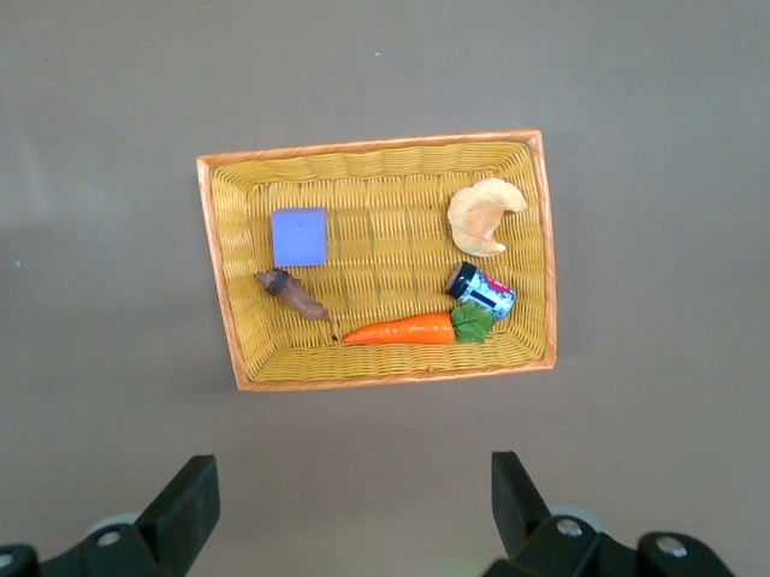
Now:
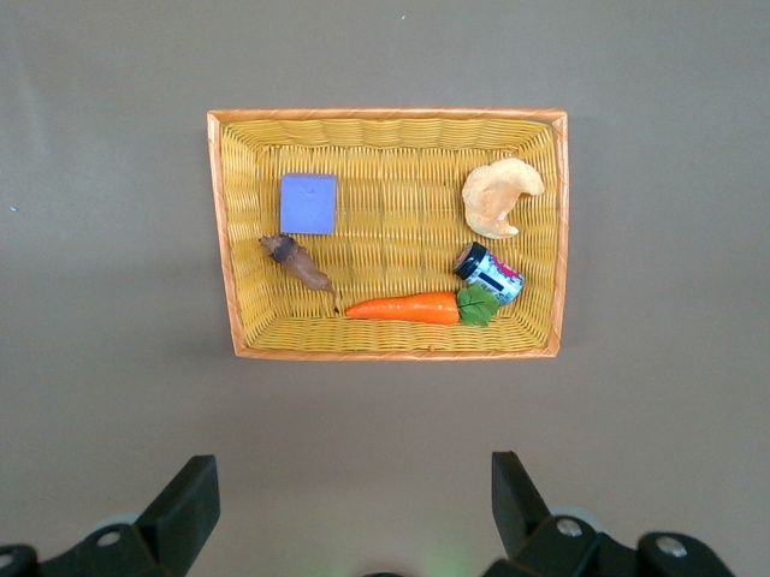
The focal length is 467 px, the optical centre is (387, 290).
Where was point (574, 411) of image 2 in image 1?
[578, 421]
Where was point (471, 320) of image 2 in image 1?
[467, 338]
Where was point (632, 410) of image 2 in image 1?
[636, 416]
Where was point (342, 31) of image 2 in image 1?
[320, 72]
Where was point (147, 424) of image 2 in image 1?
[156, 465]
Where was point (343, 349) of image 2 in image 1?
[343, 376]
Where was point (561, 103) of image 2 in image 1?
[535, 122]
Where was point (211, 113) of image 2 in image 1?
[200, 159]
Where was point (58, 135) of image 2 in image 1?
[57, 189]
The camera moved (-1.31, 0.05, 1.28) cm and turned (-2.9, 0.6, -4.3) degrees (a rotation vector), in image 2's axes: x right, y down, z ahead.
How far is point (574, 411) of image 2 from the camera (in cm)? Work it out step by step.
Same point in image 1: (578, 421)
Lens distortion: small
Corrected for the turn = (578, 421) rotated by (2.9, -0.6, 4.3) degrees = (561, 409)
Parallax in x = 561 - 574 = -13 px
Pixels from centre = 561 - 387 = 174 px
Depth = (focal length × move right - pixels from centre × move ahead) / parallax = (467 × (-1.31) - 174 × 1.28) / (-13) = (-611.77 - 222.72) / (-13) = -834.49 / (-13) = 64.2 cm
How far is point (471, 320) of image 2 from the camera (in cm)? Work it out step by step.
Same point in image 1: (467, 338)
Lens distortion: small
Corrected for the turn = (467, 338) rotated by (2.9, -0.6, 4.3) degrees = (459, 320)
Parallax in x = 459 - 471 = -12 px
Pixels from centre = 459 - 387 = 72 px
Depth = (focal length × move right - pixels from centre × move ahead) / parallax = (467 × (-1.31) - 72 × 1.28) / (-12) = (-611.77 - 92.16) / (-12) = -703.93 / (-12) = 58.7 cm
